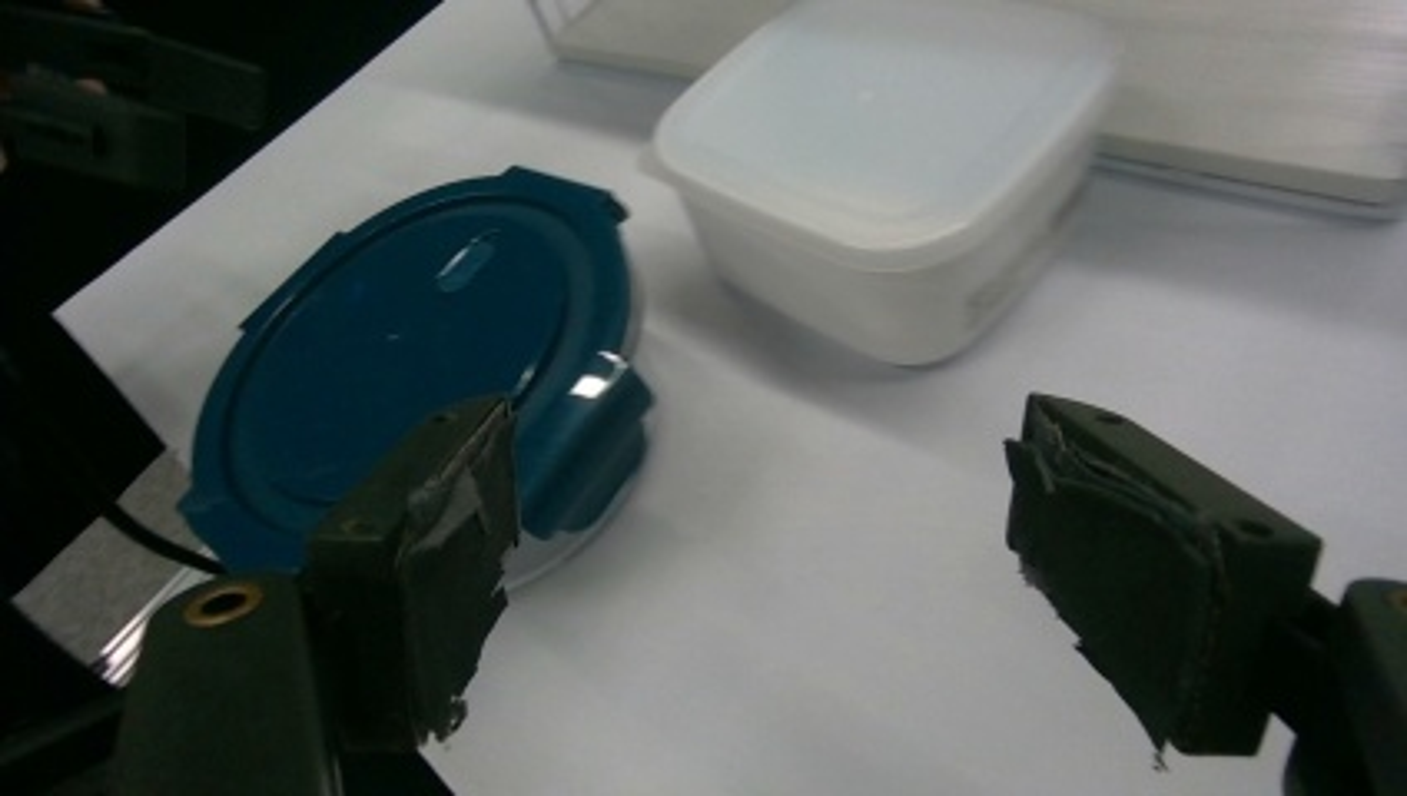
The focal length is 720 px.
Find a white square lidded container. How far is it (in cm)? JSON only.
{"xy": [904, 170], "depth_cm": 20.2}
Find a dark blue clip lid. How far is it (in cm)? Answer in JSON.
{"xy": [413, 369], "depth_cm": 20.9}
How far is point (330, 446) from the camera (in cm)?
20.4
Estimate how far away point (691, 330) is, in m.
0.279
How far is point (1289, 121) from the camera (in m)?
0.231
